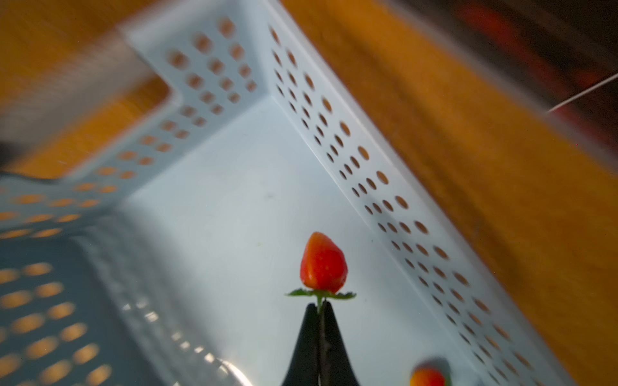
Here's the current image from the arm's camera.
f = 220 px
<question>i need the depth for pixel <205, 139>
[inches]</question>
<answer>7.5in</answer>
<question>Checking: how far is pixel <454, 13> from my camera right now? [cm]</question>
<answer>22.7cm</answer>
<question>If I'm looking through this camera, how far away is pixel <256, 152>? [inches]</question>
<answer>7.6in</answer>
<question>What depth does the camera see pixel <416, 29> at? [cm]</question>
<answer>22.3cm</answer>
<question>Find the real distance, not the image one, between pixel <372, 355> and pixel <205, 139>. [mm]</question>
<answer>213mm</answer>
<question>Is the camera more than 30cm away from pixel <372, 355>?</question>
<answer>No</answer>
